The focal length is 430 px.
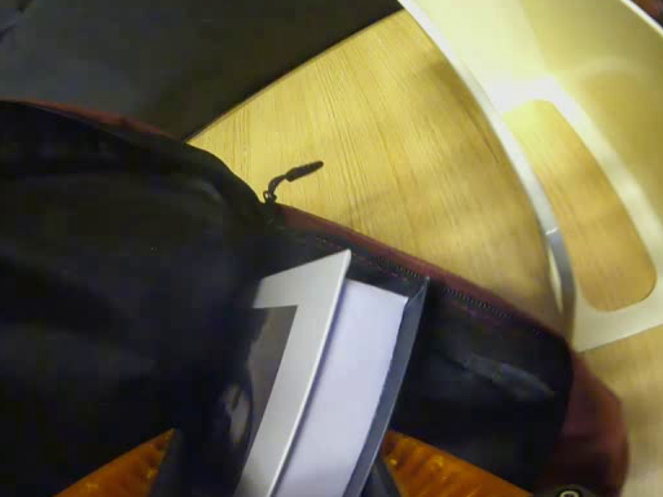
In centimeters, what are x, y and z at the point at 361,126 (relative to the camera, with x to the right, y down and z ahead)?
(3.3, -13.1, 38.3)

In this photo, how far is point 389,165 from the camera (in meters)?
0.347

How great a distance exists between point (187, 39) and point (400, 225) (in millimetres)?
309

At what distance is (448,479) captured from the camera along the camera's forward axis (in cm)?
9.5

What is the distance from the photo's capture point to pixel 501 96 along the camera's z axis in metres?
0.279

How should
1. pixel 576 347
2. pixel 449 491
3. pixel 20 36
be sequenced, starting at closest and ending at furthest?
pixel 449 491
pixel 576 347
pixel 20 36

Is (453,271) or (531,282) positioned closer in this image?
(531,282)

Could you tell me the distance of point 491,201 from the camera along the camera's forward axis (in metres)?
0.281

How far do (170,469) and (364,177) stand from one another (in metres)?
0.303

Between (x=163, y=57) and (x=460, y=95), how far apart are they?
12.14 inches

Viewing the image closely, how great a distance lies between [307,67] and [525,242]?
343 millimetres

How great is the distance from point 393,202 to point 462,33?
159 millimetres

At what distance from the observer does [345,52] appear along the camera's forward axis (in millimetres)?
434

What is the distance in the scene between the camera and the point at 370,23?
16.08 inches

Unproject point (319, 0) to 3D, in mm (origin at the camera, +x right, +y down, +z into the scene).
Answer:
(2, -289, 361)

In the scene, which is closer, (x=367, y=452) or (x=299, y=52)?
(x=367, y=452)

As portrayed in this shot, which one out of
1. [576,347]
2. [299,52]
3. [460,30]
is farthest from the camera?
[299,52]

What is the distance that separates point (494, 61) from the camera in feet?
0.842

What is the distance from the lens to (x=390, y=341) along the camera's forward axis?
0.111 m

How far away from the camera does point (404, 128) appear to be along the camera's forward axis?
1.155ft

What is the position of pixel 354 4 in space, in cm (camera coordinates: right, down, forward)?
(3.9, -29.3, 37.5)

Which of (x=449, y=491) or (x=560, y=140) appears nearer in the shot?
(x=449, y=491)

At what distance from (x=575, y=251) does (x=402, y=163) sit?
6.60 inches
